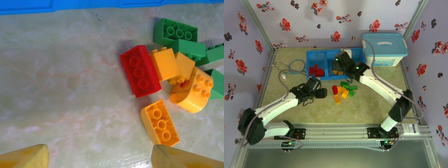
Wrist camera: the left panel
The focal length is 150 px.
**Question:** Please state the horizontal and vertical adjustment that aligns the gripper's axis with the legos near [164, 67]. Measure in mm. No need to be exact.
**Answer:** Right by 85 millimeters / up by 4 millimeters

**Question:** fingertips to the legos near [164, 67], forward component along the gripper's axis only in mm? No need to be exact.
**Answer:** About 129 millimeters

